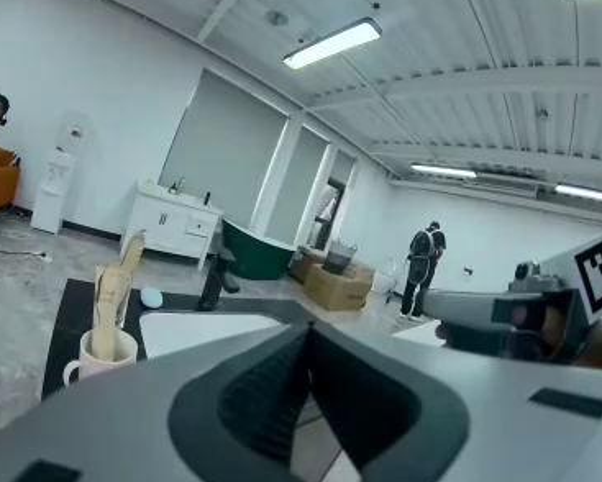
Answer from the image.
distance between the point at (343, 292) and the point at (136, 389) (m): 3.4
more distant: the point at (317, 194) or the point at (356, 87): point at (317, 194)
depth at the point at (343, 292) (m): 3.3
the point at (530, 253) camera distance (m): 3.4
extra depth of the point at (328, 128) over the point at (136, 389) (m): 4.0
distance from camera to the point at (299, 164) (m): 4.0
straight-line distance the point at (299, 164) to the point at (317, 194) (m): 0.7
